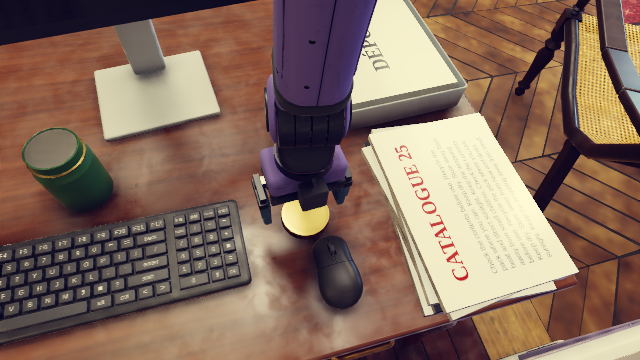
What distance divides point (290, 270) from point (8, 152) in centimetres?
51.0

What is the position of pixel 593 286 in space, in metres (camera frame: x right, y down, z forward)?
(0.963, 0.375, 1.411)

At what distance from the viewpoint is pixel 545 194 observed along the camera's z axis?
4.449 ft

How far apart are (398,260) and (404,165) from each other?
149mm

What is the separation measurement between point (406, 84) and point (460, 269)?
13.62 inches

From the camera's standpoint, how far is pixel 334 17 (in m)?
0.22

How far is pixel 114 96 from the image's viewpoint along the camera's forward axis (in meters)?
0.72

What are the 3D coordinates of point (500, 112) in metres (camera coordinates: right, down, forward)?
(0.814, -0.304, 1.806)

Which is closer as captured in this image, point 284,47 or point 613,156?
point 284,47

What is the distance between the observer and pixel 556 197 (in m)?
1.59

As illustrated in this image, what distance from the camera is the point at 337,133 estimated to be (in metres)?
0.37

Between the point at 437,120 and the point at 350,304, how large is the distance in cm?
40.1

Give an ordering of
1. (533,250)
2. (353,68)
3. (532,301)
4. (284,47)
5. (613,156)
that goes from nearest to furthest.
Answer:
(284,47)
(353,68)
(533,250)
(613,156)
(532,301)

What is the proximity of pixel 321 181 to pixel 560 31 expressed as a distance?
5.042 feet

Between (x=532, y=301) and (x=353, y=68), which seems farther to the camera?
(x=532, y=301)

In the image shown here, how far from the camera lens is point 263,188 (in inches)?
19.84

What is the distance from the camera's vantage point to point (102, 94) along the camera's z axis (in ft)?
2.38

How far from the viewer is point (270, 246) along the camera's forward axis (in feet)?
2.01

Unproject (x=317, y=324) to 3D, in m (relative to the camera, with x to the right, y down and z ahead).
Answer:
(-0.003, 0.201, 0.558)

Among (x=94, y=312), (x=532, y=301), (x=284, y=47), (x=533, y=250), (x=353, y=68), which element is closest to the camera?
(x=284, y=47)

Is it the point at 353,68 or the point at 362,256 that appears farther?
the point at 362,256

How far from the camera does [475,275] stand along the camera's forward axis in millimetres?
553

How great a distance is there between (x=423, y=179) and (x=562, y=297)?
109.0 centimetres
